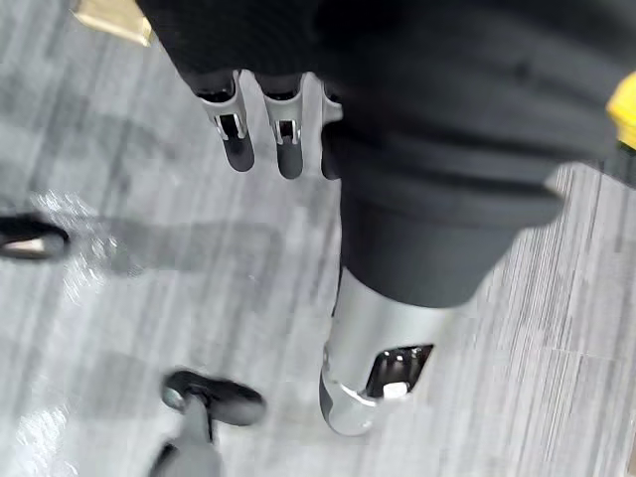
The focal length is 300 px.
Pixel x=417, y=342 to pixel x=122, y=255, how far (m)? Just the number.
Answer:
0.594
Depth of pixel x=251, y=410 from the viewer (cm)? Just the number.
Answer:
54.1
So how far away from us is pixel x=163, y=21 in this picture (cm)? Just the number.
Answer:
7.0
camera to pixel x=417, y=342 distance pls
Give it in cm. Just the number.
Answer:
9.8
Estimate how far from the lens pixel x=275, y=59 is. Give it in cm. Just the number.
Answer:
7.4
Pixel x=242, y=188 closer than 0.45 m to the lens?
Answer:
nope
